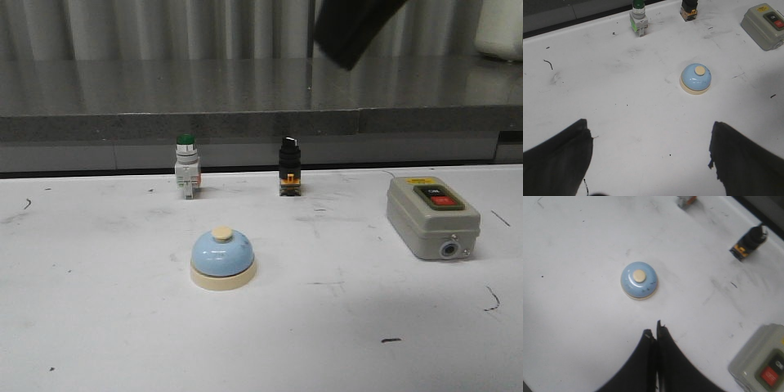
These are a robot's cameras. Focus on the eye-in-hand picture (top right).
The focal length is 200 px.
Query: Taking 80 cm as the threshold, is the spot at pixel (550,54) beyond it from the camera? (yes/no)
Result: no
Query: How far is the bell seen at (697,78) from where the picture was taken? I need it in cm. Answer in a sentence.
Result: The camera sees the bell seen at (697,78) at a depth of 38.0 cm.
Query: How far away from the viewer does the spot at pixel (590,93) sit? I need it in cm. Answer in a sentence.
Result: As far as I can tell, the spot at pixel (590,93) is 39.0 cm from the camera.
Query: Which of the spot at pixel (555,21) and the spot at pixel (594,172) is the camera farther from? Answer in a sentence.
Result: Between the spot at pixel (594,172) and the spot at pixel (555,21), the one that lies farther from the camera is the spot at pixel (555,21).
